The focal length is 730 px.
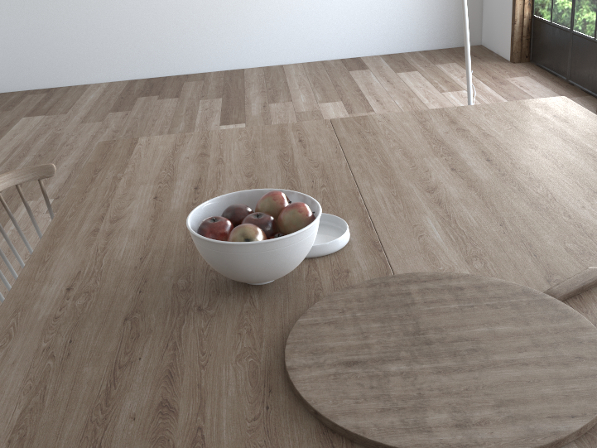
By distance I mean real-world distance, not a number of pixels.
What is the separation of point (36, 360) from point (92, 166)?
126cm

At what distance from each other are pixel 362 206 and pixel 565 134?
0.89 m

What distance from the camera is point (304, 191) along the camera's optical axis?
2.24 metres

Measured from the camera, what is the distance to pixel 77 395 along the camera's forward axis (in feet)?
4.49

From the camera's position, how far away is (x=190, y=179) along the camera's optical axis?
242 cm

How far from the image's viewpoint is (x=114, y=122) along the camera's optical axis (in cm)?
600

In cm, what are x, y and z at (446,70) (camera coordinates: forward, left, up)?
(674, -134, 139)

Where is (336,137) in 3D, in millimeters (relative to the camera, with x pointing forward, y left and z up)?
(2707, -138, 318)

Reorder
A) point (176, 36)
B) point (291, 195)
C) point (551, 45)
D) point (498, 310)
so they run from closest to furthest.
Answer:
point (498, 310) → point (291, 195) → point (551, 45) → point (176, 36)

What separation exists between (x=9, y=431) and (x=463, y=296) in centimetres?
94

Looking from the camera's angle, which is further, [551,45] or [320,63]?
[320,63]

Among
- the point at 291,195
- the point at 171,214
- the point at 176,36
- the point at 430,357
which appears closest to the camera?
the point at 430,357

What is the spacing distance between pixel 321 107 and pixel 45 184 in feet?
7.61

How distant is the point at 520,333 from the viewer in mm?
1437

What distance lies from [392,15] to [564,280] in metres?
6.25

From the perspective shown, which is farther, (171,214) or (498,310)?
(171,214)

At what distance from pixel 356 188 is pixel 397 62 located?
5.27 m

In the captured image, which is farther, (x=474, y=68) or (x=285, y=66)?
(x=285, y=66)

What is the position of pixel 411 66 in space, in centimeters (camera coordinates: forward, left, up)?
(701, -107, 149)

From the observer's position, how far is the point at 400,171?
2343mm

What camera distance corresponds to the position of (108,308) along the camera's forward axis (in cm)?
166

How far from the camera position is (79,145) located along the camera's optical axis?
5.49m

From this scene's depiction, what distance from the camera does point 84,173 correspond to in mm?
2553
